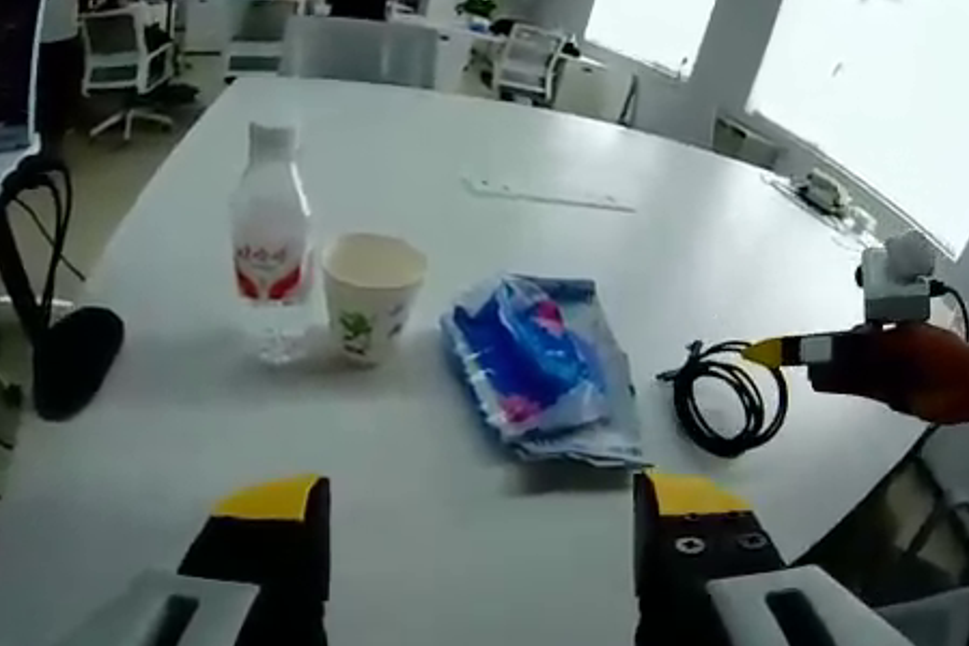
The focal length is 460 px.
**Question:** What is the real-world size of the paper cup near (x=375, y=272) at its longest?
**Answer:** I'd say 0.092 metres.

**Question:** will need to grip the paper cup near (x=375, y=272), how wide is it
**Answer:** Probably around 0.059 metres.

